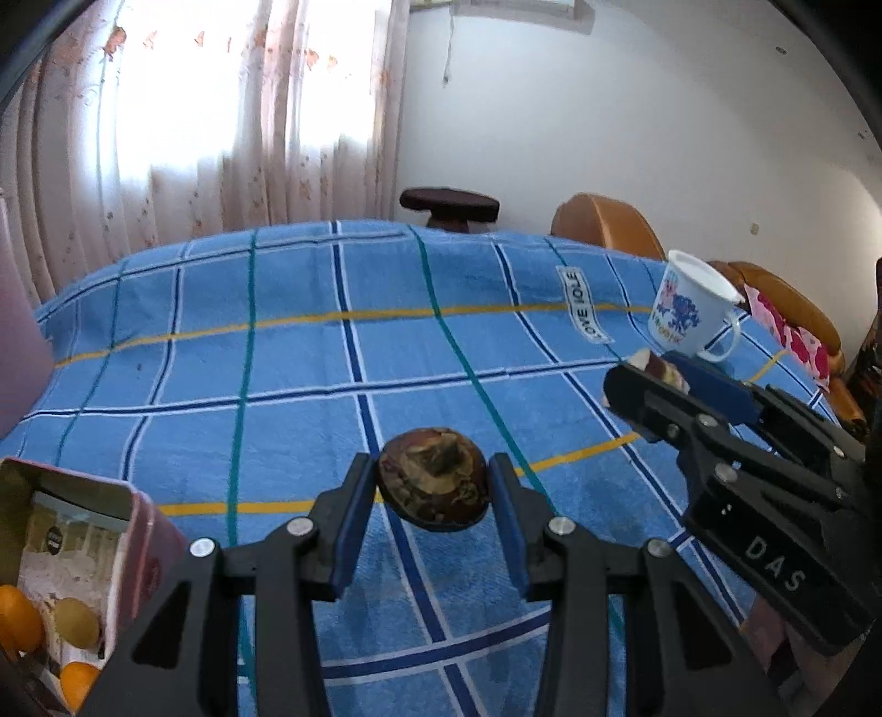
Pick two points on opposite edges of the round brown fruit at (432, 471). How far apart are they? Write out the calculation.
Physical size ≈ 3.6 cm
Edge pixels: (431, 427), (435, 531)
Size in the image = √((435 - 431)² + (531 - 427)²) = 104 px
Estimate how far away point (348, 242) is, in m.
0.277
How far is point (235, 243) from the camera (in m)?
0.259
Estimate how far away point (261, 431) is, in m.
0.176
